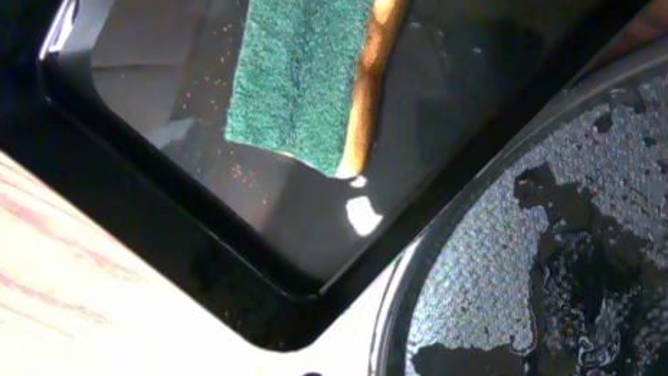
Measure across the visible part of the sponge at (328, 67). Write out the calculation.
Actual size ≈ 5.3 cm
Edges: (240, 51), (380, 77)
Size in pixels = √((380 - 240)² + (77 - 51)²) = 142 px
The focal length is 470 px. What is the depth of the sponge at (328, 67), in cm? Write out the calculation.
Distance from the camera = focal length × actual size / size in pixels = 470 × 5.3 / 142 = 17.5 cm
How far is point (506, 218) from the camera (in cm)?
21.0
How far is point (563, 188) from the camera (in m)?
0.20
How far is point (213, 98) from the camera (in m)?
0.21
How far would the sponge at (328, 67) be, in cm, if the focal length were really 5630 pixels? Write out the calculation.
Distance from the camera = focal length × actual size / size in pixels = 5630 × 5.3 / 142 = 210.1 cm
